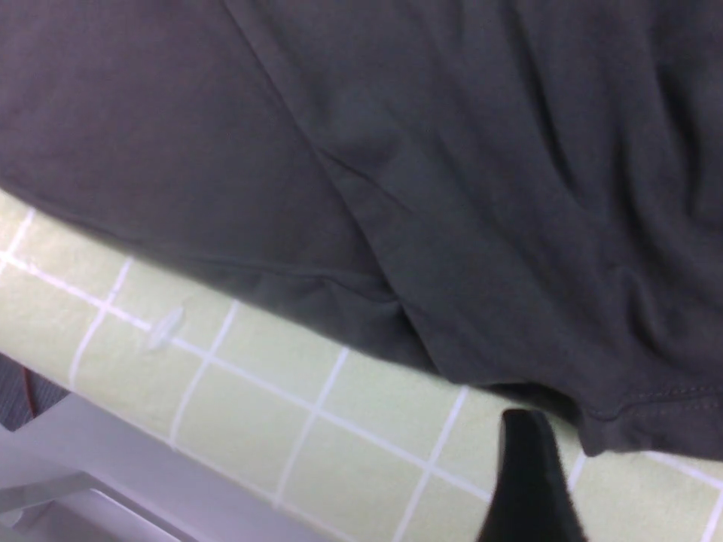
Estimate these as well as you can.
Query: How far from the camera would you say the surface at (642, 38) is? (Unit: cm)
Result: 24.6 cm
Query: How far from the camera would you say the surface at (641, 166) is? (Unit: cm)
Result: 24.4 cm
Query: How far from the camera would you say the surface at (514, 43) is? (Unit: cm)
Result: 25.7 cm
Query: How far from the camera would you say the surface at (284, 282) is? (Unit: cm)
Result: 27.1 cm
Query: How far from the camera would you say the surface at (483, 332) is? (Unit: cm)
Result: 25.0 cm
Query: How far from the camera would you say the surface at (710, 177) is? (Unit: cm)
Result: 23.9 cm
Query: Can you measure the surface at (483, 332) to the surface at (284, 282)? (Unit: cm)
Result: 8.0 cm
